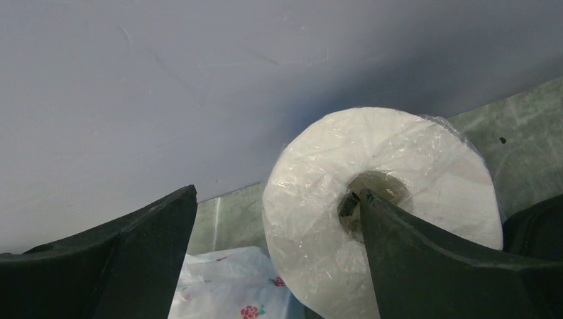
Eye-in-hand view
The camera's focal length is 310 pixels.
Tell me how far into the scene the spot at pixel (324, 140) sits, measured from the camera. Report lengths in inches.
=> 6.1 inches
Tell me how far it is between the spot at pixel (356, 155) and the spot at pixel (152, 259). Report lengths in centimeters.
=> 9.9 centimeters
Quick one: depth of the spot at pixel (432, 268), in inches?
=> 2.9 inches
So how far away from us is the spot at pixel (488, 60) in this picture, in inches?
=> 7.6 inches
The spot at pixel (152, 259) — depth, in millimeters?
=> 106 millimeters
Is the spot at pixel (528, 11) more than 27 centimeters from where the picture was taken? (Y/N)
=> N
